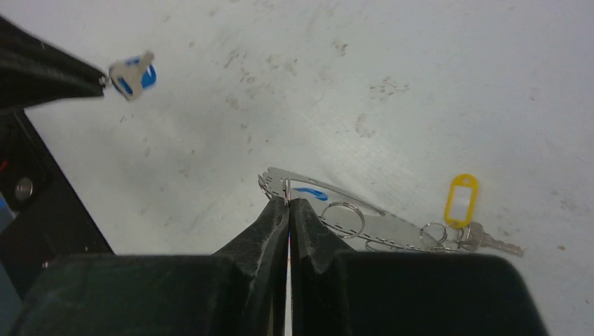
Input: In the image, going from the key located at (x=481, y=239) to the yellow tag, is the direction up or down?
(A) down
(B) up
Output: B
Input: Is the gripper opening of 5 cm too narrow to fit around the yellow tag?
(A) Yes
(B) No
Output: B
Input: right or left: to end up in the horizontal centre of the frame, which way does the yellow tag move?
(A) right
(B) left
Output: B
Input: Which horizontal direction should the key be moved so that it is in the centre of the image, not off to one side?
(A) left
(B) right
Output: A
